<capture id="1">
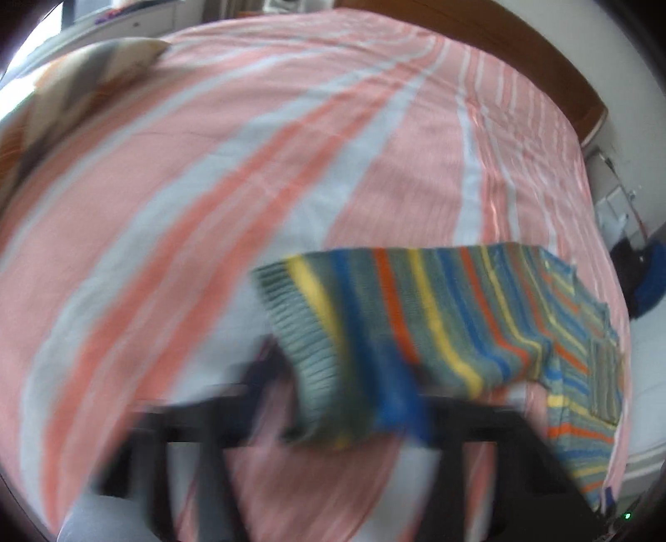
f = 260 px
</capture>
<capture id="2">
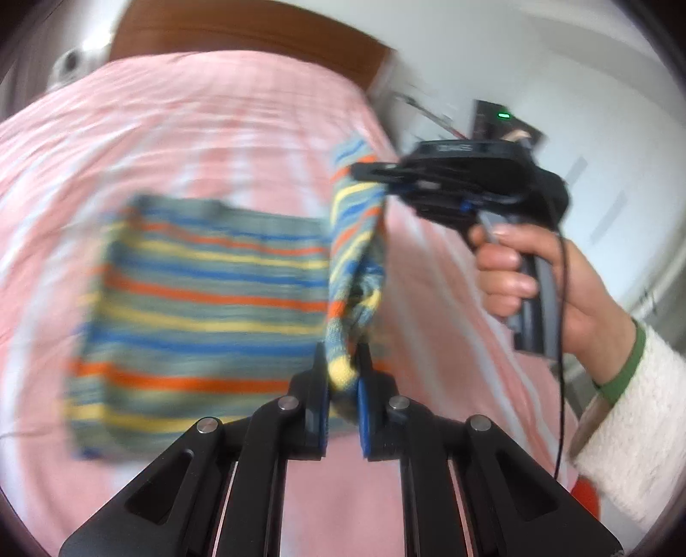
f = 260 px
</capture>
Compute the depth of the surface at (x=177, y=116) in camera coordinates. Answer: ~15.3 inches
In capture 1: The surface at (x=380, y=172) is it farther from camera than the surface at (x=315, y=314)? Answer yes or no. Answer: Yes
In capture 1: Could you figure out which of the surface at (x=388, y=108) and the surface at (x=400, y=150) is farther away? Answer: The surface at (x=388, y=108)
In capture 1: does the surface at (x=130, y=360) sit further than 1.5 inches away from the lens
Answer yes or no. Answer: Yes
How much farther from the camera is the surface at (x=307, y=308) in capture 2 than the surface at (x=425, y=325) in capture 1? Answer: 3.1 inches
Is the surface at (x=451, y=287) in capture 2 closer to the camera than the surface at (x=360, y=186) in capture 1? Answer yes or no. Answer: No
